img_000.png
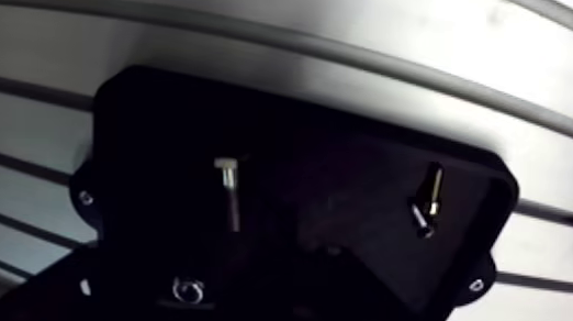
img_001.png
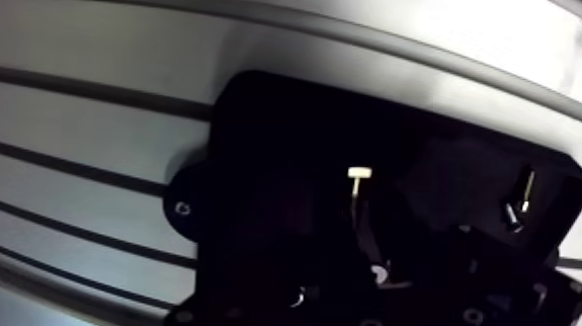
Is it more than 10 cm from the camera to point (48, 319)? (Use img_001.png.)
yes
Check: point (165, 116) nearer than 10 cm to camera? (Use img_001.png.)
no
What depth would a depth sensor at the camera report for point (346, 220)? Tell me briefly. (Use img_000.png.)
It's roughly 20.6 cm from the lens.
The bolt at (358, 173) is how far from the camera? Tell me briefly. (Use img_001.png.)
I'd estimate 17.5 cm.
